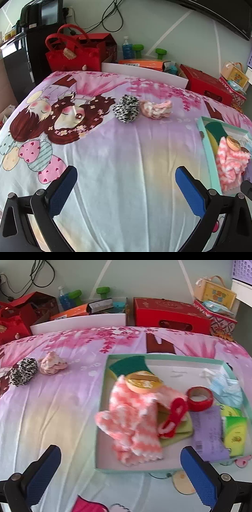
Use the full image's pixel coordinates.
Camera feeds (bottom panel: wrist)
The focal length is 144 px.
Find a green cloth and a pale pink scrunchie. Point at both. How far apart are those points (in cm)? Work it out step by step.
Green cloth: pixel (128, 364), depth: about 26.7 cm
Pale pink scrunchie: pixel (53, 366), depth: about 28.6 cm
Gap in the image plane: about 16.5 cm
Depth gap = 28.6 - 26.7 = 1.9 cm
Total distance = sqrt(gap in the image plane^2 + depth gap^2) = sqrt(16.5^2 + 1.9^2) = 16.6 cm
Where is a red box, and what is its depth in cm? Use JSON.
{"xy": [170, 314], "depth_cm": 46.5}
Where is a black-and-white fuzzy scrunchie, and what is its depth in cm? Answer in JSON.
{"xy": [23, 374], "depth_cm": 27.4}
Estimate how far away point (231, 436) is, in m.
0.165
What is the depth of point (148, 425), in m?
0.177
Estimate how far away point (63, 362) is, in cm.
30.5
